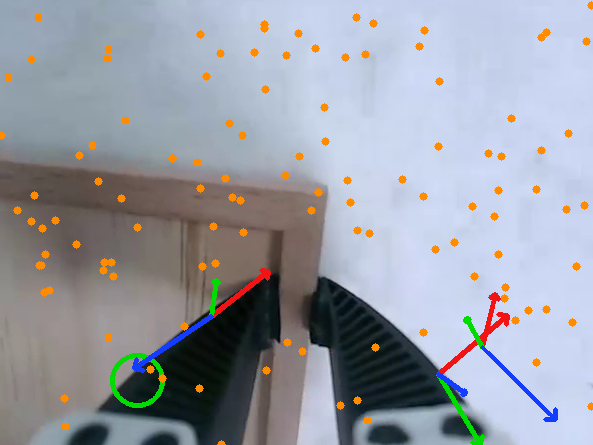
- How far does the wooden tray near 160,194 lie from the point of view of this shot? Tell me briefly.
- Looks like 12.0 cm.
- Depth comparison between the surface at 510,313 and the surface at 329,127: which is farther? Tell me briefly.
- Farther: the surface at 510,313
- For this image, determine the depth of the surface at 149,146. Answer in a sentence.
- The camera is 11.6 cm from the surface at 149,146.
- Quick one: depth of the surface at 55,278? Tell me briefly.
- 13.2 cm.
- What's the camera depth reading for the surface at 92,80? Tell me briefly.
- 10.9 cm from the camera.
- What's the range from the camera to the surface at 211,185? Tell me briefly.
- Looks like 11.7 cm.
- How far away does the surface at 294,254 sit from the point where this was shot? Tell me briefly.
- Approximately 12.3 cm.
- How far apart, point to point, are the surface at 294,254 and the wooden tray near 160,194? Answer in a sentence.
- My estimate is 3.9 cm.
